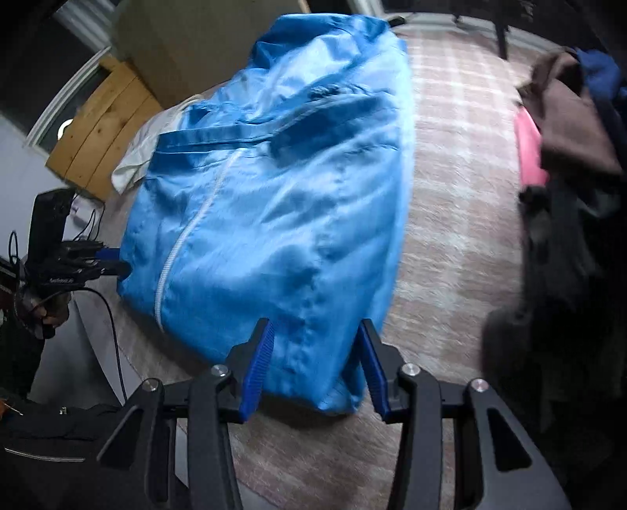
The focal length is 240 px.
Prompt: Depth of the spot at (218, 73) from the viewer?
Response: 0.430 meters from the camera.

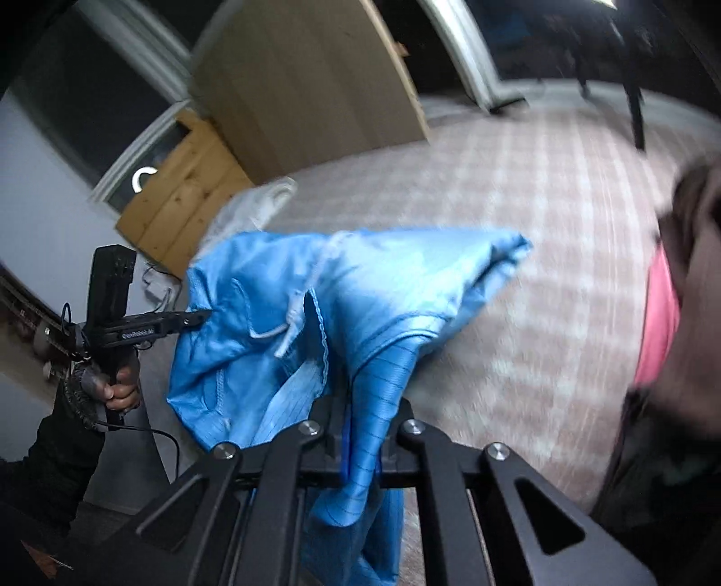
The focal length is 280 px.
Prompt: Depth of the spot at (310, 482) from the viewer?
Response: 0.065 meters from the camera.

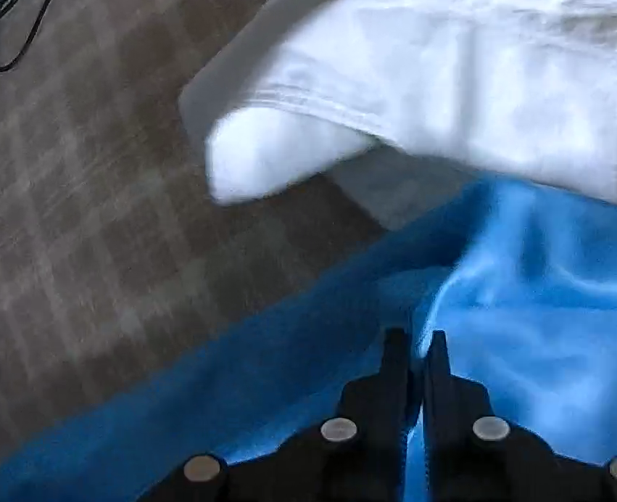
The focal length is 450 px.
Prompt: Depth of the spot at (602, 322) from the viewer?
Response: 0.132 meters from the camera.

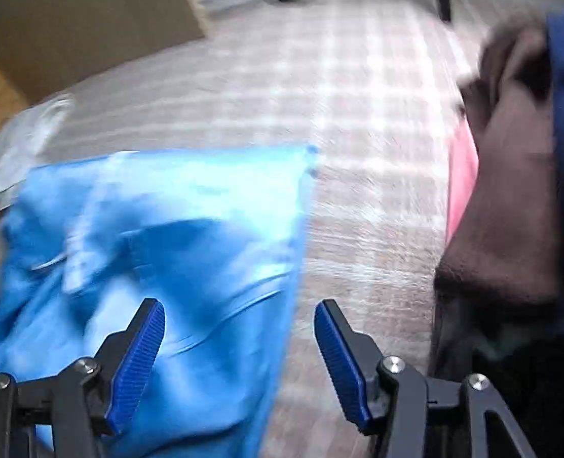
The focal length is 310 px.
Prompt: Depth of the spot at (336, 341) from the viewer?
Response: 0.093 meters from the camera.

